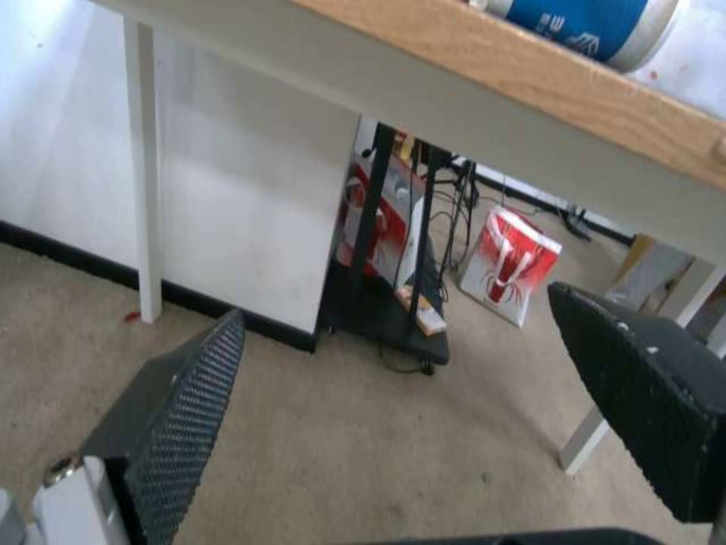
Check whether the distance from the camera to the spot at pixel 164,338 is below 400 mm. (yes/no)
No.
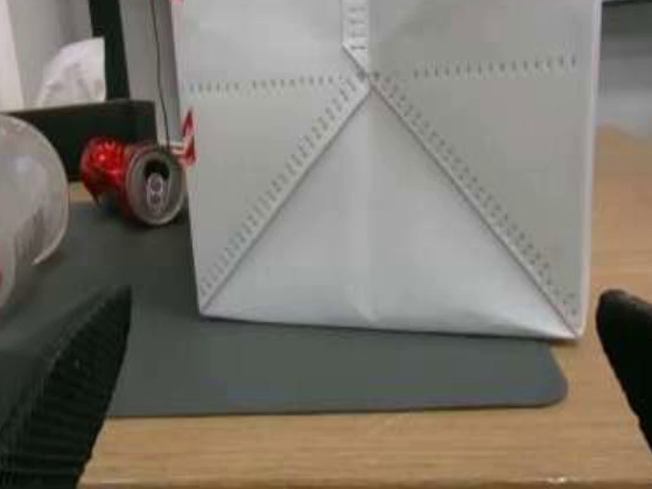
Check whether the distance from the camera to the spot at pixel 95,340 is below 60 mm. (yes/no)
No.
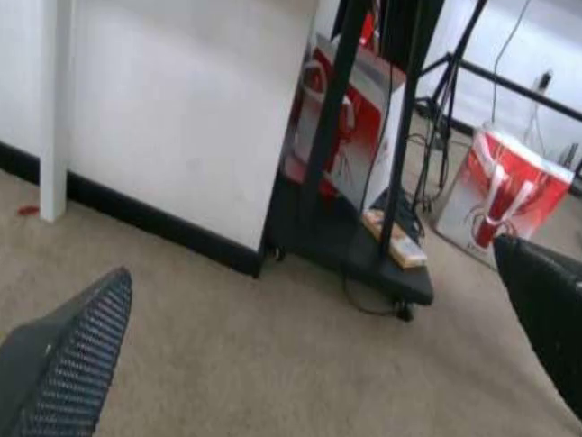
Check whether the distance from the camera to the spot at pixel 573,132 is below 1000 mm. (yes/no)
No.
